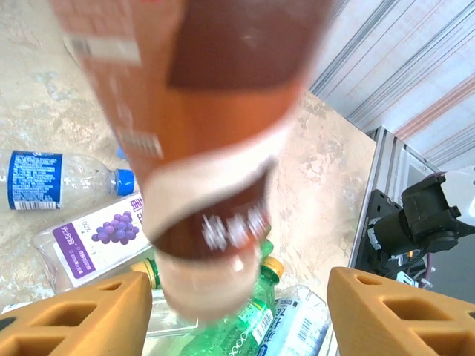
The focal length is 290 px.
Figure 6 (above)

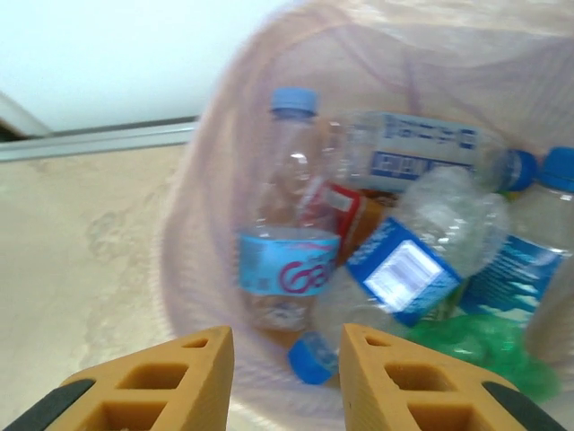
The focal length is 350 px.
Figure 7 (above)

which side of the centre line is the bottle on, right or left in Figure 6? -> left
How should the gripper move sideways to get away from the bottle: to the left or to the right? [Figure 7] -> left
